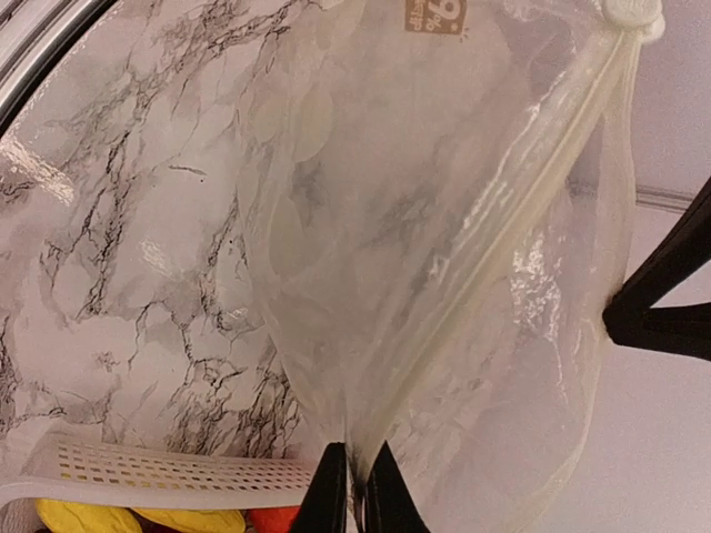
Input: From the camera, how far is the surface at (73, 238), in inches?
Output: 8.1 inches.
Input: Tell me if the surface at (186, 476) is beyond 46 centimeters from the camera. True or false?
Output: False.
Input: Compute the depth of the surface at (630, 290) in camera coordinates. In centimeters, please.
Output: 10.7 centimeters.
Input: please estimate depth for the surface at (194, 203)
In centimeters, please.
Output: 25.4 centimeters.
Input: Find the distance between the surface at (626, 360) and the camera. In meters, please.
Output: 0.502 meters.
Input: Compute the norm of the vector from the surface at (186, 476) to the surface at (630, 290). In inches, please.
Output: 10.8 inches.
